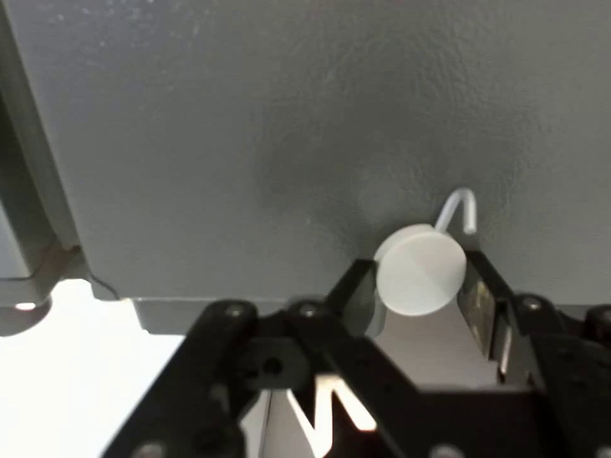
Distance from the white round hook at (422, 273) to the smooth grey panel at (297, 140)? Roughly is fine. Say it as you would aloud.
Six centimetres.
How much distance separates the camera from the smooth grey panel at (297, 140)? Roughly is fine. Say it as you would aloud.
Fifteen centimetres.
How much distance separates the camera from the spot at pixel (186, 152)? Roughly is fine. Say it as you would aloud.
Fifteen centimetres.
